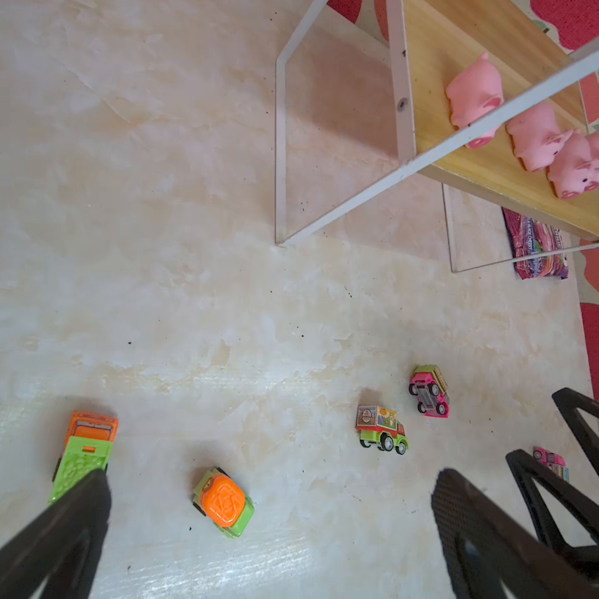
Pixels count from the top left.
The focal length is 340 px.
What distance lies between the pink pig seen at (475, 94) and the tips of the gripper? Answer: 23.9 cm
